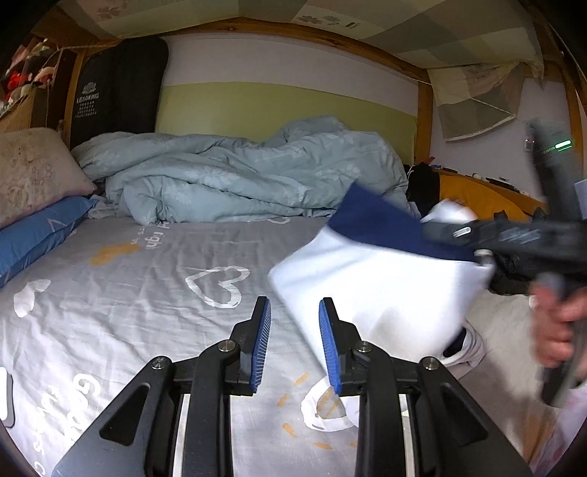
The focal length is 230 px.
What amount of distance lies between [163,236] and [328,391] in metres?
0.510

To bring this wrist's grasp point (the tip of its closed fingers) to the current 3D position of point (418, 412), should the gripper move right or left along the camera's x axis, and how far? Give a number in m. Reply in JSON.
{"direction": "right", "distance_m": 0.040}

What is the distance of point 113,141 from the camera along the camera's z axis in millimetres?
546

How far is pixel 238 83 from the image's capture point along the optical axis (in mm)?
802

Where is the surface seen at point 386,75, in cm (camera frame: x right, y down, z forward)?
(53.4, -96.3, 92.6)

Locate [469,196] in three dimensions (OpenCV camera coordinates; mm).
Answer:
(749, -208, 723)

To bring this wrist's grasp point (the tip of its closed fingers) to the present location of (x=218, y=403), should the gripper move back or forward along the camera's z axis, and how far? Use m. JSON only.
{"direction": "back", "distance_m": 0.082}

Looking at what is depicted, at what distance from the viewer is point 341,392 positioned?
0.208 feet

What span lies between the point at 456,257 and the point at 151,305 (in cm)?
37.4

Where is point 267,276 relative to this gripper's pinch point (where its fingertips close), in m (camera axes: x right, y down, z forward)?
(-0.044, 0.022, 0.275)

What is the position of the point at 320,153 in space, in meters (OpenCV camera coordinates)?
(0.097, -0.319, 0.736)

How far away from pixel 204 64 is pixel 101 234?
33.02 inches

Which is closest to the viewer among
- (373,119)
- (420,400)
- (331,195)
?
(420,400)

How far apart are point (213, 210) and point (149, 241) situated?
0.201 metres

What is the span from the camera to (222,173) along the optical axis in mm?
596

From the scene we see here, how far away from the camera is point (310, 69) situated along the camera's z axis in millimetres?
847

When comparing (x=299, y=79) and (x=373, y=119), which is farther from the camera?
(x=373, y=119)

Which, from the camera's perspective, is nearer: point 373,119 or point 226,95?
point 226,95

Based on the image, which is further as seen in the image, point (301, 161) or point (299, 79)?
point (299, 79)

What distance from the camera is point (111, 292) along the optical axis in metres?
0.276

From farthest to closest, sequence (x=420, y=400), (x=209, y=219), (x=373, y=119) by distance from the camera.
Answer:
(x=373, y=119) → (x=209, y=219) → (x=420, y=400)

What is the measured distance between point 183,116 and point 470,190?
50.78 inches

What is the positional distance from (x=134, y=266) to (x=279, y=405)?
373 millimetres

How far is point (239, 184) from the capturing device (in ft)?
1.988

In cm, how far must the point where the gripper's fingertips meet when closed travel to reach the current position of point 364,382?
7.4

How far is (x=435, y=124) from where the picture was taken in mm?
1036

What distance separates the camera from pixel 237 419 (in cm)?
15.2
